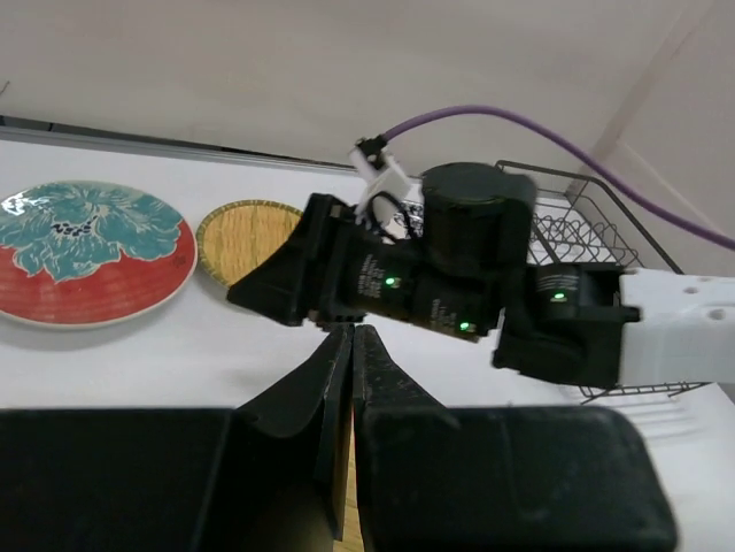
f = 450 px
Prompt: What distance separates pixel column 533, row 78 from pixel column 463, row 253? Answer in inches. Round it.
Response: approx. 26 in

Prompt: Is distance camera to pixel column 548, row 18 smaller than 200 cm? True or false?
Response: true

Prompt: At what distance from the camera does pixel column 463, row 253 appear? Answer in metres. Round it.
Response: approx. 0.27 m

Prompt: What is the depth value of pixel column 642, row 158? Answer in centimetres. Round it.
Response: approx. 88 cm

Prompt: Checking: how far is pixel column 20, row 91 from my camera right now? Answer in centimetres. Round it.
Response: approx. 57 cm

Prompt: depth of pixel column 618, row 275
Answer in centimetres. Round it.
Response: approx. 29 cm

